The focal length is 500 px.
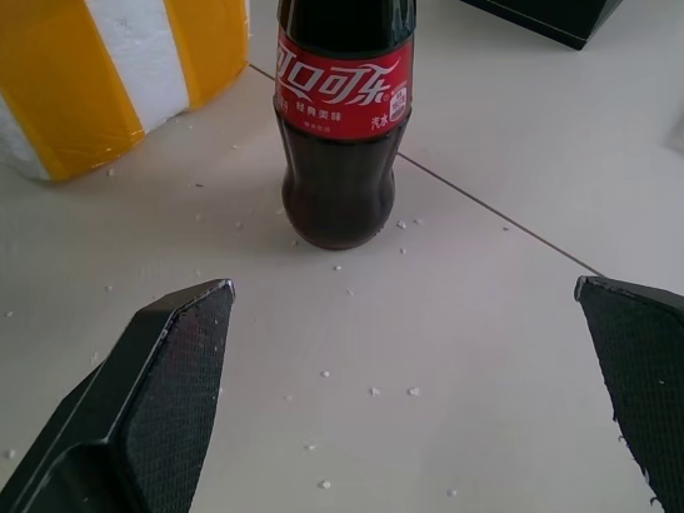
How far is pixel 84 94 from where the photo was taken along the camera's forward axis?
235 millimetres

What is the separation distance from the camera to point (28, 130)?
22.8 centimetres

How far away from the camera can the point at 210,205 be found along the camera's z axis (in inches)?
9.80

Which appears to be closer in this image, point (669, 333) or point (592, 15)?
point (669, 333)

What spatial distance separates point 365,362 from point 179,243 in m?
0.106

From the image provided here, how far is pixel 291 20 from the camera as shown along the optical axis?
165mm

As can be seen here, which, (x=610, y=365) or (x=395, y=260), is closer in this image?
(x=610, y=365)

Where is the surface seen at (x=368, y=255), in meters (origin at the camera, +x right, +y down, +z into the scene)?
(0.013, 0.000, 0.240)

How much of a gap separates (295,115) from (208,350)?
0.409 ft

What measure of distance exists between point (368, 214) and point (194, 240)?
3.35 inches

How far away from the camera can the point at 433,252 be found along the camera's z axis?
0.797 ft

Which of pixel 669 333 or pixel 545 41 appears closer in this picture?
pixel 669 333

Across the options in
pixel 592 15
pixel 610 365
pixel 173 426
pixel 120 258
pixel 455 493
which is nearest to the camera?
pixel 173 426

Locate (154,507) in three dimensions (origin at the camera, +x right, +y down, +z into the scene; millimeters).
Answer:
(-24, 32, 62)

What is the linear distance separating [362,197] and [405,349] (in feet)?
0.237

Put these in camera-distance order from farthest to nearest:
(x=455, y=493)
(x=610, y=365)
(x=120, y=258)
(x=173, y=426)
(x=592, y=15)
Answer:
(x=592, y=15), (x=120, y=258), (x=455, y=493), (x=610, y=365), (x=173, y=426)

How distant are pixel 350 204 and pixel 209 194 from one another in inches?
2.96

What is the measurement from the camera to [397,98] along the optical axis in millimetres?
185

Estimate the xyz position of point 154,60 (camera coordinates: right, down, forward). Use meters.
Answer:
(-0.098, -0.102, 0.256)

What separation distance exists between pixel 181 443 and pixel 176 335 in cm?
1.6

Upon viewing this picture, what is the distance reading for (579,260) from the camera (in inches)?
9.53

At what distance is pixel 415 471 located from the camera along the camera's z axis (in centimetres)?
18.5

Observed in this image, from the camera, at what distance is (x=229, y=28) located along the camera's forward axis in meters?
0.280
